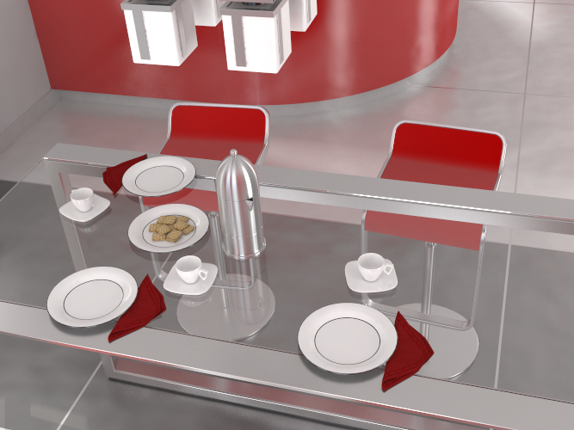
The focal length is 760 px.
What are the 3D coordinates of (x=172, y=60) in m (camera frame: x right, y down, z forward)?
(-0.22, -0.30, 1.48)

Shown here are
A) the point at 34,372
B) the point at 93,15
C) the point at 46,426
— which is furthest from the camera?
the point at 93,15

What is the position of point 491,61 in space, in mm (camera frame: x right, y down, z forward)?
(1335, -1002, 5010)

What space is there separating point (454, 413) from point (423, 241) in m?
0.54

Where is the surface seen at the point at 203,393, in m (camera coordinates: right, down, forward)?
(-0.31, 0.66, 2.82)

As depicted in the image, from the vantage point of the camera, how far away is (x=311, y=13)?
1614 millimetres

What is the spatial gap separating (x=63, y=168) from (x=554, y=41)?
3947mm

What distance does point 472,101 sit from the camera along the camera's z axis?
458 cm

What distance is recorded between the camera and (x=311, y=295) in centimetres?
178

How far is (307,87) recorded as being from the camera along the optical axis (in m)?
4.44

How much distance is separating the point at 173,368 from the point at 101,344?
1317mm

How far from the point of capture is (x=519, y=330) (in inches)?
65.2

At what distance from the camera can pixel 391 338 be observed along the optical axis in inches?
64.5

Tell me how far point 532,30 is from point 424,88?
1.17m

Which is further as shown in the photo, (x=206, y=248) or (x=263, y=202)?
(x=263, y=202)

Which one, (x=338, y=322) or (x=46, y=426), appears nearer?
(x=338, y=322)

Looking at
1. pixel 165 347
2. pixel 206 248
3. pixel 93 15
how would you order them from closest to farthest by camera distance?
pixel 165 347 < pixel 206 248 < pixel 93 15

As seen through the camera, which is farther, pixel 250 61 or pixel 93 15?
pixel 93 15

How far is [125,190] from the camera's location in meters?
2.19

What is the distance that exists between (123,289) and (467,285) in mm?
816

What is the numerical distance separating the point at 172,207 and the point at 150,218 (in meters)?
0.07

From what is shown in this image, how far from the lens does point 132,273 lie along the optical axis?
74.3 inches

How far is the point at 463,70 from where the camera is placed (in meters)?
4.93
